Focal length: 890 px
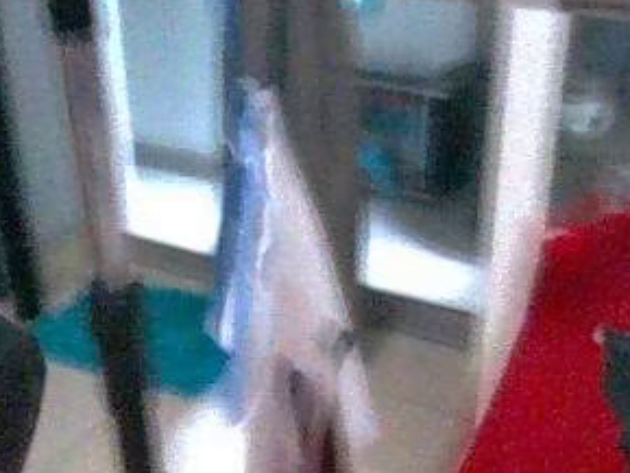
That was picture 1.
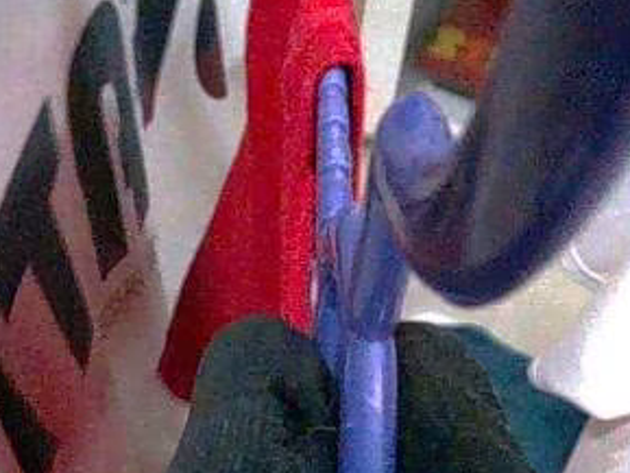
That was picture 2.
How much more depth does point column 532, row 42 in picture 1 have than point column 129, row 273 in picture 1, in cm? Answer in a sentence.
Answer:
With point column 129, row 273 in picture 1 set to zero depth, point column 532, row 42 in picture 1 sits at 51.6 cm.
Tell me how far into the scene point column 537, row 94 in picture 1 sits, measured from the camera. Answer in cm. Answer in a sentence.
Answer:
The distance between the lens and point column 537, row 94 in picture 1 is 98.0 cm.
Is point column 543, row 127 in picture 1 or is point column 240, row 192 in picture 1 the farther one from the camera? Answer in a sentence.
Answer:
Comparing how far point column 543, row 127 in picture 1 and point column 240, row 192 in picture 1 are from the camera, the farther is point column 543, row 127 in picture 1.
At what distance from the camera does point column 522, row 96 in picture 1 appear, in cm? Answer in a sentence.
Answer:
The camera depth at point column 522, row 96 in picture 1 is 98.8 cm.
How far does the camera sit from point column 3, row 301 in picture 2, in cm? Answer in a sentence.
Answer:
Measured from the camera, point column 3, row 301 in picture 2 is 23.8 cm away.
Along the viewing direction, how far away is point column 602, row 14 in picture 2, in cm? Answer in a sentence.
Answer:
Measured from the camera, point column 602, row 14 in picture 2 is 6.1 cm away.
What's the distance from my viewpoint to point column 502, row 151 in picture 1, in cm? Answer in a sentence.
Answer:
The z-distance from the camera to point column 502, row 151 in picture 1 is 102.1 cm.
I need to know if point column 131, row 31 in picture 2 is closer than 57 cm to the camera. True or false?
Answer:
true
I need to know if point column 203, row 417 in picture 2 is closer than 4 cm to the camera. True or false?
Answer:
false
